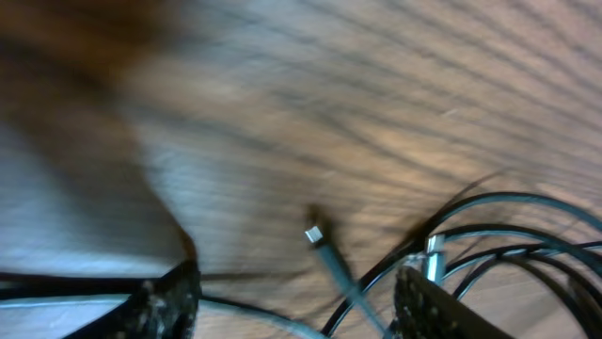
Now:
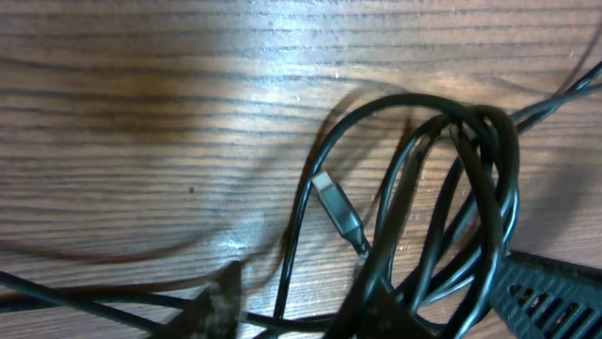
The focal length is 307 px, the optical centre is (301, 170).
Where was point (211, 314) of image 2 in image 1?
on the gripper
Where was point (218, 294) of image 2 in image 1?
on the gripper
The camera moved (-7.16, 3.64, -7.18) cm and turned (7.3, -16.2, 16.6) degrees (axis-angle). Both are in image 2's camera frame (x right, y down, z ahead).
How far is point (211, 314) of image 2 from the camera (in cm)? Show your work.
Same point in image 1: it moves with the camera, so can't triangulate
Depth ≈ 6.3 cm
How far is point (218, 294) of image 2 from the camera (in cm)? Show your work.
Same point in image 1: it moves with the camera, so can't triangulate
Depth ≈ 7.0 cm
